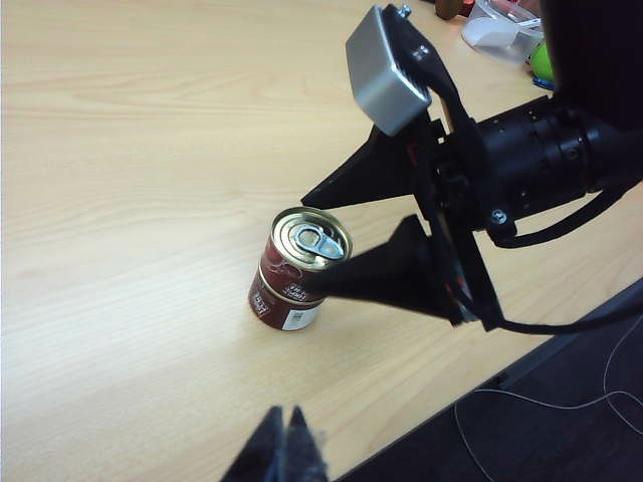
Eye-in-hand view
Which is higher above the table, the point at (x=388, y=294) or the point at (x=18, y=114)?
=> The point at (x=388, y=294).
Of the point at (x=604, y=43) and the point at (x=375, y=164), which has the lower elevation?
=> The point at (x=375, y=164).
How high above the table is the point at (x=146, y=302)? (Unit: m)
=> Approximately 0.000 meters.
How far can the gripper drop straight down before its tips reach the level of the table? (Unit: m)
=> Approximately 0.186 meters.
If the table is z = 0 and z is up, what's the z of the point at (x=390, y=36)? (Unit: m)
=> Approximately 0.211 meters.
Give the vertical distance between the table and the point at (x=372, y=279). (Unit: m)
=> Approximately 0.105 meters.
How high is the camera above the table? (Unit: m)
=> Approximately 0.278 meters.
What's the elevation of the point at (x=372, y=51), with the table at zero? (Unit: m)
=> Approximately 0.203 meters.
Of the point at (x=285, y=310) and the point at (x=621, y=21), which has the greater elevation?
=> The point at (x=621, y=21).
